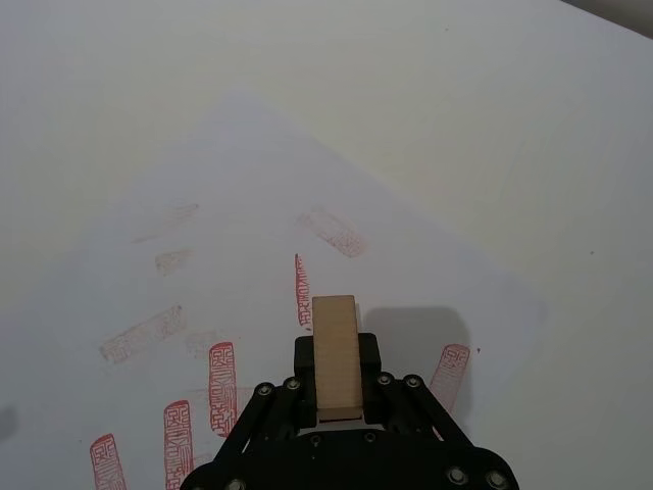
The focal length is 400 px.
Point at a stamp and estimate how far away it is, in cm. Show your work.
Pixel: (146, 334)
Edge pixels: (103, 357), (182, 315)
Span in pixels = √((182 - 103)² + (357 - 315)²) = 89 px
Real span ≈ 4.2 cm
Distance = focal length × real span / span in pixels = 400 × 4.2 / 89 = 18.9 cm
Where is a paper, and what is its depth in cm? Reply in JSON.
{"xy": [135, 357], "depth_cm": 18.8}
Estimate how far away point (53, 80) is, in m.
0.232
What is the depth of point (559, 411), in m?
0.171
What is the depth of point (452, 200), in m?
0.198
